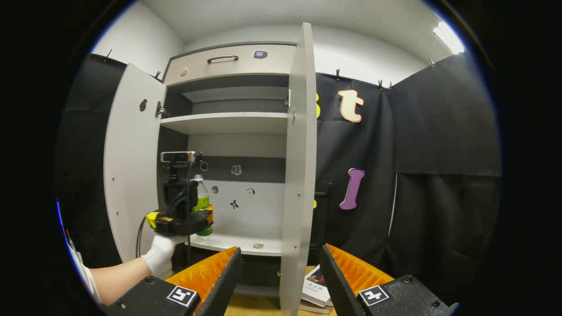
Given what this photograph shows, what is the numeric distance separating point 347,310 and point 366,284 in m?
0.02

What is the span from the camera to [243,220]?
0.77 meters

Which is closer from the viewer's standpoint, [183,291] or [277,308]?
[183,291]

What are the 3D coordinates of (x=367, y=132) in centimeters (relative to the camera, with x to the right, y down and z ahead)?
(55.9, -21.1, 105.7)

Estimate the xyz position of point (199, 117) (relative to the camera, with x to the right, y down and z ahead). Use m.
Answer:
(-0.241, -0.149, 0.488)

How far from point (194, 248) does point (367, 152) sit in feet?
3.86

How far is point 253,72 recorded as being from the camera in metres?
0.50

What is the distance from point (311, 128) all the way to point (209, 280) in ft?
0.78

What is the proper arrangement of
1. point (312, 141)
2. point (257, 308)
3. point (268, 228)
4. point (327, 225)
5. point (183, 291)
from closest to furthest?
point (183, 291) < point (312, 141) < point (257, 308) < point (268, 228) < point (327, 225)

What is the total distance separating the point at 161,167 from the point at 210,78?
0.41 m

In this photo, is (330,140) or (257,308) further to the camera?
(330,140)

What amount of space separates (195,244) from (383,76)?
174.1 centimetres

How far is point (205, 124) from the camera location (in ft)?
1.84

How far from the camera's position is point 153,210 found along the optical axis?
480 millimetres

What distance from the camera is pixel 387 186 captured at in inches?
41.19

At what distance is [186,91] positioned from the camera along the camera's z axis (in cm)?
60.6

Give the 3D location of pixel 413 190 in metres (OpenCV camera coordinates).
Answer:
(0.863, 0.186, 0.869)

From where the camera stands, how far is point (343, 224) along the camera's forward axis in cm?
103.1

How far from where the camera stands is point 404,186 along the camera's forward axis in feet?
3.17

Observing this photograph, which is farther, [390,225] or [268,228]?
[390,225]

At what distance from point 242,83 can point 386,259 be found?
1.54m

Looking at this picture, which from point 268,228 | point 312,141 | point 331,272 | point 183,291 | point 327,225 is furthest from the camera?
point 327,225

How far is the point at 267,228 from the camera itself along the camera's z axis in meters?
0.72
